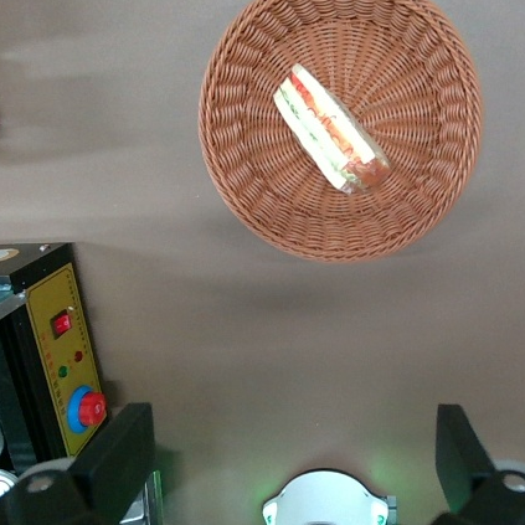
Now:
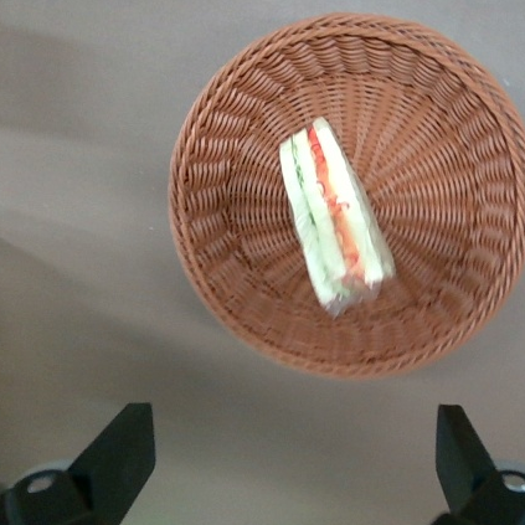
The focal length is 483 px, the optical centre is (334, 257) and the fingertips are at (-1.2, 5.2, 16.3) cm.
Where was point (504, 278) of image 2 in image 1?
[471, 138]
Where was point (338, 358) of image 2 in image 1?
[368, 243]
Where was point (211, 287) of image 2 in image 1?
[257, 219]
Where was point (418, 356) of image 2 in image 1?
[427, 220]
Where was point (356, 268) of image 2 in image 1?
[354, 155]
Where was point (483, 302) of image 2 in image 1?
[461, 163]
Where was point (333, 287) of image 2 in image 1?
[342, 174]
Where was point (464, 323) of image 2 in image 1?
[453, 184]
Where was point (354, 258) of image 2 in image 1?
[350, 150]
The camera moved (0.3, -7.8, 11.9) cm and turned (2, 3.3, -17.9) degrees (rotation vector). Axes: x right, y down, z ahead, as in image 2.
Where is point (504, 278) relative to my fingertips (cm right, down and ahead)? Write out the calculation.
Same point in image 1: (471, 138)
Lens distortion: small
Corrected for the turn = (471, 138) rotated by (-2, -3.3, 17.9) degrees = (468, 200)
Parallax in y = 200 - 278 = -78 px
Pixels from centre = 200 - 257 = -57 px
Depth = (focal length · move down - pixels from centre · move ahead) / parallax = (483 · (-7.8) - (-57) · 11.9) / (-78) = (-3767.4 - (-678.3)) / (-78) = -3089.1 / (-78) = 39.6 cm
Right of the camera = (x - centre x) · depth / focal length = (504 - 334) · 39.6 / 483 = 13.9 cm
Down from the camera = (y - centre y) · depth / focal length = (278 - 257) · 39.6 / 483 = 1.7 cm
From the fingertips = (right, down, depth) - fingertips = (13.9, 1.7, 39.6) - (-1.2, 5.2, 16.3) = (15.1, -3.5, 23.3) cm
Between the fingers? no
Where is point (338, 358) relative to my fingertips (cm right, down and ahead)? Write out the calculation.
Same point in image 1: (368, 243)
Lens distortion: small
Corrected for the turn = (368, 243) rotated by (-2, -3.3, 17.9) degrees = (341, 266)
Parallax in y = 266 - 358 = -92 px
Pixels from centre = 266 - 257 = 9 px
Depth = (focal length · move down - pixels from centre · move ahead) / parallax = (483 · (-7.8) - 9 · 11.9) / (-92) = (-3767.4 - 107.1) / (-92) = -3874.5 / (-92) = 42.1 cm
Right of the camera = (x - centre x) · depth / focal length = (338 - 334) · 42.1 / 483 = 0.3 cm
Down from the camera = (y - centre y) · depth / focal length = (358 - 257) · 42.1 / 483 = 8.8 cm
From the fingertips = (right, down, depth) - fingertips = (0.3, 8.8, 42.1) - (-1.2, 5.2, 16.3) = (1.5, 3.6, 25.8) cm
Between the fingers? no
